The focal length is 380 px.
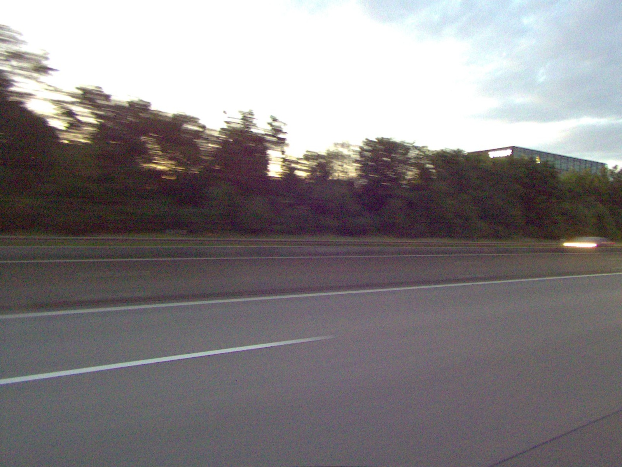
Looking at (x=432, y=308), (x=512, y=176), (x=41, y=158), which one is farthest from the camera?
(x=512, y=176)

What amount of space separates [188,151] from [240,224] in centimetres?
741

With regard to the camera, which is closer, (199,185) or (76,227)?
(76,227)

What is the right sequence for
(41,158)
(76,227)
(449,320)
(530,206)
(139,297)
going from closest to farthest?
(449,320) < (139,297) < (76,227) < (41,158) < (530,206)

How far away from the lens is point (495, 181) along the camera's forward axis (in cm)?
5790

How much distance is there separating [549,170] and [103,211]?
60216 millimetres

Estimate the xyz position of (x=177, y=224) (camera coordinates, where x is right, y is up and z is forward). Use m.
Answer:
(-11.29, 0.75, 33.44)

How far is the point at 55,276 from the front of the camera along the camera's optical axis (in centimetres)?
772

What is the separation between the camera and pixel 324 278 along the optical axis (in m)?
10.3

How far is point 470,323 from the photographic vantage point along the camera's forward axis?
6497 mm

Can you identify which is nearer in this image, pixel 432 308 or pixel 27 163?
pixel 432 308

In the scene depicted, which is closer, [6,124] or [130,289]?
[130,289]

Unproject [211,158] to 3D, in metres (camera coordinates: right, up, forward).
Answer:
(-9.48, 6.94, 37.55)

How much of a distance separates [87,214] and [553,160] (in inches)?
2500

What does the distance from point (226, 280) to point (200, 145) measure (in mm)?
29473

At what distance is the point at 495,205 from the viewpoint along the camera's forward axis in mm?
54171

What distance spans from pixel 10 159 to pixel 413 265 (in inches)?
1321

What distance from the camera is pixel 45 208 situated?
2918 cm

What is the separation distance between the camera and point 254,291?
30.6 ft

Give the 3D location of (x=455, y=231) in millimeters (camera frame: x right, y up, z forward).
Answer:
(18576, 280, 48126)

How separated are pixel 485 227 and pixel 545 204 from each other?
557 inches

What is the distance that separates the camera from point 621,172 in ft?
237

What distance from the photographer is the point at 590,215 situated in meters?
64.2
